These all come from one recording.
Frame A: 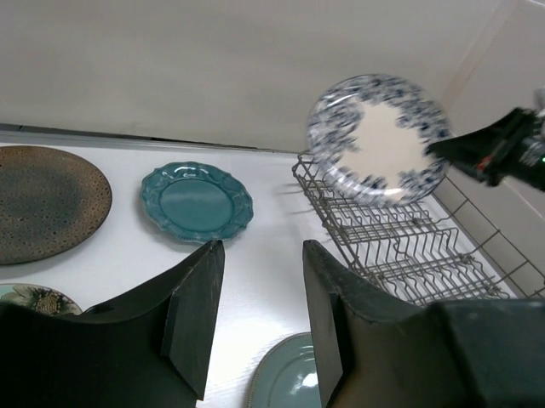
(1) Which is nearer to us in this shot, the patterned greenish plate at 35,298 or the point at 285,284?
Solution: patterned greenish plate at 35,298
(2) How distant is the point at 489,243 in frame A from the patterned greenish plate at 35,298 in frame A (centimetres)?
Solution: 95.4
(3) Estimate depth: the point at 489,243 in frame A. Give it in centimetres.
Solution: 84.7
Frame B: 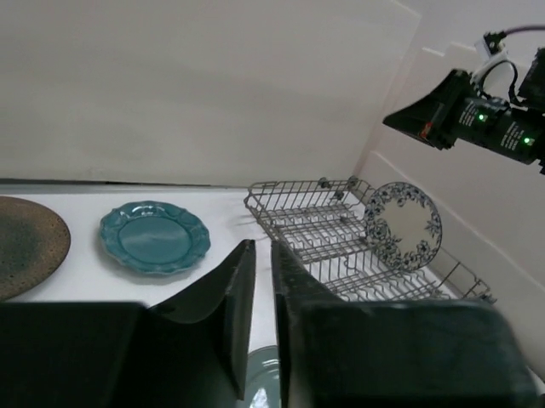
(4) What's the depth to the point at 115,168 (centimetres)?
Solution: 74.5
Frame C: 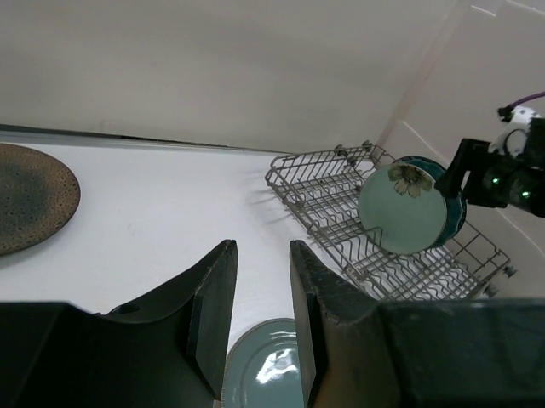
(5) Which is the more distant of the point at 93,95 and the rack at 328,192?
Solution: rack at 328,192
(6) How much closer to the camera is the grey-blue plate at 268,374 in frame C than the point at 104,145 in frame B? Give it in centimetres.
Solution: 23.6
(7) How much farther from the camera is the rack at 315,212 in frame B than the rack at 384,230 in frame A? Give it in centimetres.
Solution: 17.7
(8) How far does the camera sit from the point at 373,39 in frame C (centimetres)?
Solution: 81.4
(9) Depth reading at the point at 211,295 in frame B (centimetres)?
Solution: 8.3
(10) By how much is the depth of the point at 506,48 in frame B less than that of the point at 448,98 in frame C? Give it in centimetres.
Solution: 48.1
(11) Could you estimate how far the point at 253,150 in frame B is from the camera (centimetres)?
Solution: 89.8
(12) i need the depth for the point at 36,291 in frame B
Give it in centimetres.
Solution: 48.7
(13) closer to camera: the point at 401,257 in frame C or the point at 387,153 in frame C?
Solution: point at 401,257 in frame C
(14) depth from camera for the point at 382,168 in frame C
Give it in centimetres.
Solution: 74.1
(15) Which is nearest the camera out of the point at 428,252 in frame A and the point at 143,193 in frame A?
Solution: point at 143,193 in frame A
